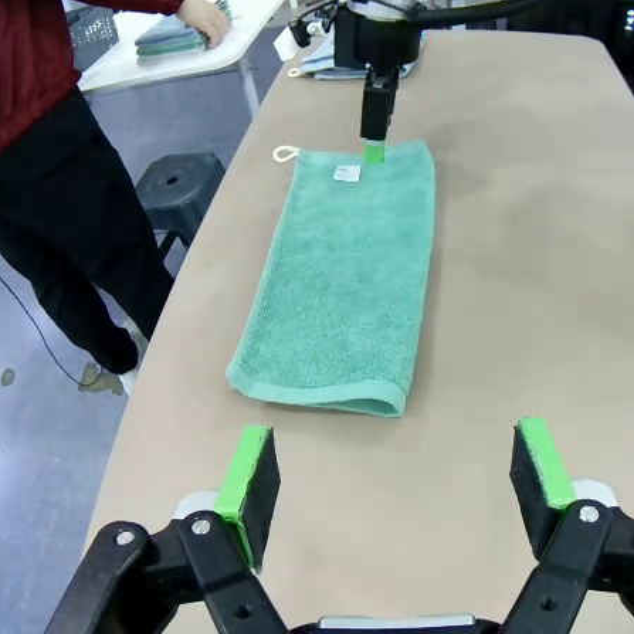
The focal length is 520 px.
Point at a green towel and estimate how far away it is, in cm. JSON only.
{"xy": [334, 322], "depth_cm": 49.0}
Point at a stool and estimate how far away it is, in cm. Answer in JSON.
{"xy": [176, 187], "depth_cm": 141.7}
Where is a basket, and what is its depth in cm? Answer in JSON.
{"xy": [91, 24], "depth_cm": 100.9}
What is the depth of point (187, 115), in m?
2.510
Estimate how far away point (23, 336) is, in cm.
165.3
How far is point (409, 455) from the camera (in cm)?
40.4
